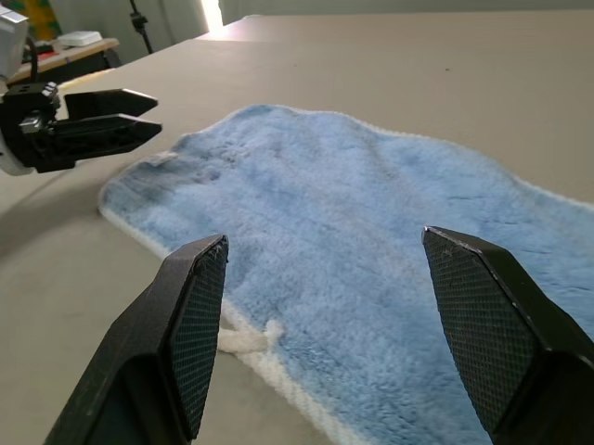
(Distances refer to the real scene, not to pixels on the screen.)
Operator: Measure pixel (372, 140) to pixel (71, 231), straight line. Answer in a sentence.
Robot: The real-world distance between pixel (372, 140) and pixel (71, 231) is approximately 0.248 m.
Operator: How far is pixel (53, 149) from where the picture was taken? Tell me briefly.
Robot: The z-distance from the camera to pixel (53, 149) is 0.284 m.
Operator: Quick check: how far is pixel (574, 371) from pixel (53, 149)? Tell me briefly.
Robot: Between pixel (574, 371) and pixel (53, 149), the distance is 0.333 m.
